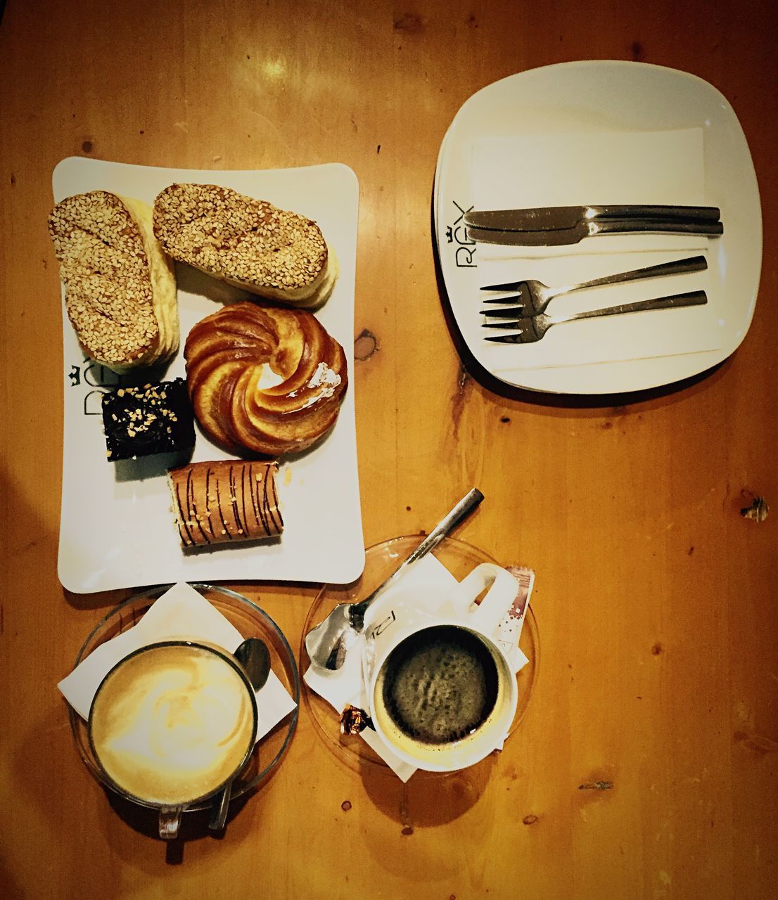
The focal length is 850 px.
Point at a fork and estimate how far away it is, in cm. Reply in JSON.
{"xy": [546, 294], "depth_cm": 58.2}
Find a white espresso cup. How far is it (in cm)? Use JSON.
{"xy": [442, 672], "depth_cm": 53.7}
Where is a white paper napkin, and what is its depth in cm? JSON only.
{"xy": [603, 254], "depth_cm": 58.8}
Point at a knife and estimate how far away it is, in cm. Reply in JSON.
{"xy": [582, 215], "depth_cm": 58.0}
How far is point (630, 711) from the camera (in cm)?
61.5
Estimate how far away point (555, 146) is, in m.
0.582
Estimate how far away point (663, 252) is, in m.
0.590
